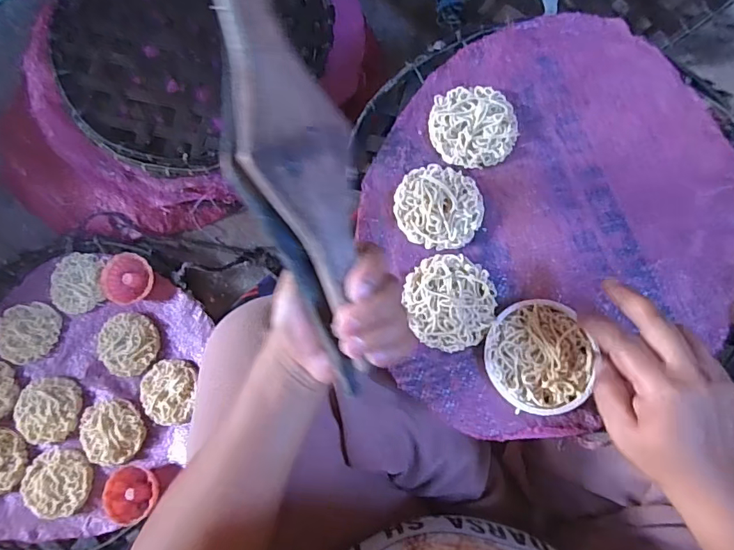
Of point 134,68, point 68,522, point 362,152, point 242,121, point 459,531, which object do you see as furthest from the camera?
point 134,68

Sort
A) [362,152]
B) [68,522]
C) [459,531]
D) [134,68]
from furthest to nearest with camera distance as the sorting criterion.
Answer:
[134,68]
[68,522]
[362,152]
[459,531]

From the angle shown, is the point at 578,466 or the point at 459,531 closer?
the point at 459,531

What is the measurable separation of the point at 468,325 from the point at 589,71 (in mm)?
257

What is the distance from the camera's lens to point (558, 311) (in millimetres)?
392

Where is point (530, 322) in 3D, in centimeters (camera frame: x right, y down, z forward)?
(13.0, 3.7, 38.6)

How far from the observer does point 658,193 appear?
1.354ft

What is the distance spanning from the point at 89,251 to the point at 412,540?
518 millimetres

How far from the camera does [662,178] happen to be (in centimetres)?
41.6

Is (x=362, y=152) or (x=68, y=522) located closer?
(x=362, y=152)

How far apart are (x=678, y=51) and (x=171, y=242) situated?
2.348ft

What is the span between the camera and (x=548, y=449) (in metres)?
0.463

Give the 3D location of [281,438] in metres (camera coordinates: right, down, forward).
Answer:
(-0.059, 0.113, 0.335)

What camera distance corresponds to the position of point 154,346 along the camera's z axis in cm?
59.6

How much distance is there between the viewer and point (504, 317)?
1.285ft

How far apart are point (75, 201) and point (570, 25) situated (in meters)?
0.630

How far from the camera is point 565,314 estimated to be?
391mm

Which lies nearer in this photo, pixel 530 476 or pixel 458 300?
pixel 458 300

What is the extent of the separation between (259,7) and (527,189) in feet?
0.867

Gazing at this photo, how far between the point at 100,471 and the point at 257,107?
20.16 inches

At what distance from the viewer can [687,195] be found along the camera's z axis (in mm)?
409

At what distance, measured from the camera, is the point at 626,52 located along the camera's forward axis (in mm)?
439

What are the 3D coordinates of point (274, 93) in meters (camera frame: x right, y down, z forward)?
(-0.049, -0.096, 0.259)
